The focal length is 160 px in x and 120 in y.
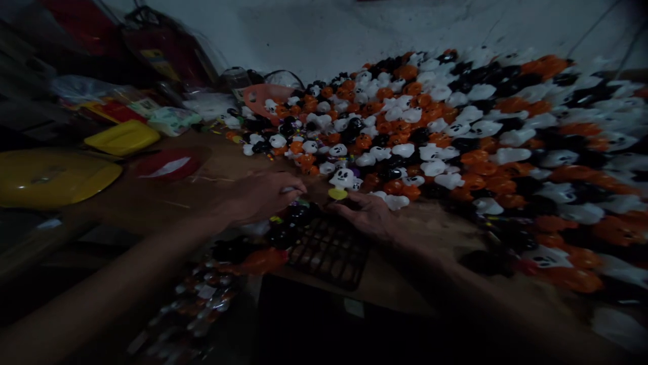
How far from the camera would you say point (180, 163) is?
0.432 m

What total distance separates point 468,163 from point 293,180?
1.061ft

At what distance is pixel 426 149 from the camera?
324 millimetres

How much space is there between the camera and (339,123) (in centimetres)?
38.9

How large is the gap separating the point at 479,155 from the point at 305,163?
342mm

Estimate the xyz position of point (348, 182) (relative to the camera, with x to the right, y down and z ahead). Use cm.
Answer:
(3.2, 0.2, 24.6)

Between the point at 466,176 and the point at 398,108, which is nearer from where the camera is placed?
the point at 466,176

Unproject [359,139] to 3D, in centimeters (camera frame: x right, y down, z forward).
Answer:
(7.1, -12.3, 35.5)

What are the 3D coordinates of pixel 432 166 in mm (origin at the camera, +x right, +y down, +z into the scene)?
(200, -38, 303)

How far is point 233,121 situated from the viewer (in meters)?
0.518

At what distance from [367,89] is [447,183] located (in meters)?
0.385

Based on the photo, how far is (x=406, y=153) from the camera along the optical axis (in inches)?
12.89

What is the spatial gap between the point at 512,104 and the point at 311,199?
1.506ft

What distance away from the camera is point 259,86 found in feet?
1.624

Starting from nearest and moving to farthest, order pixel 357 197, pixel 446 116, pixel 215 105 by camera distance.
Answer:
pixel 357 197 < pixel 446 116 < pixel 215 105

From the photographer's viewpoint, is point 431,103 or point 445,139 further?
point 431,103

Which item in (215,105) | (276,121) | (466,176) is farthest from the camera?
(215,105)

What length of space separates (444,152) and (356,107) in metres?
0.264

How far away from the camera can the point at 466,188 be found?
294 mm

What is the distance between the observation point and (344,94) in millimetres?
461

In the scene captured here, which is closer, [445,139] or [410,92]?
[445,139]

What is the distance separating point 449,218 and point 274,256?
0.312 m

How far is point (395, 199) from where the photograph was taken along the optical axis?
29.2 cm
